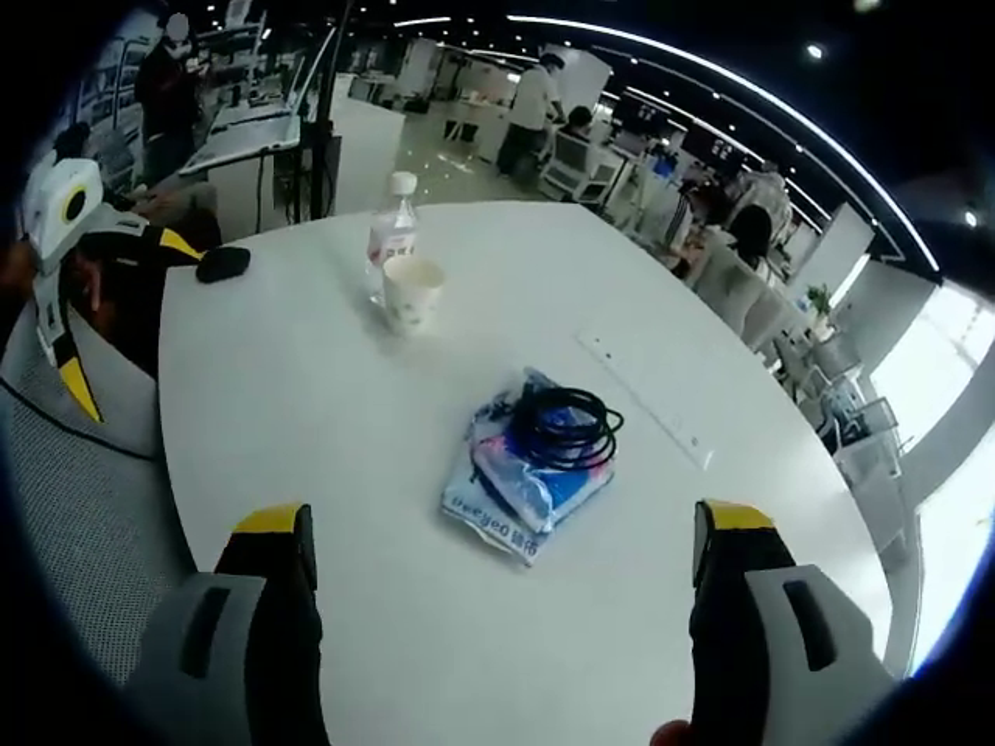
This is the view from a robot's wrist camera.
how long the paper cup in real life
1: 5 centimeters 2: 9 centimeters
2
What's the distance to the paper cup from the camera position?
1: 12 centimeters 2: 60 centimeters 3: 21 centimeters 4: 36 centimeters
4
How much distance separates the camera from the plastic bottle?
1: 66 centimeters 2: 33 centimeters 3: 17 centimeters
2
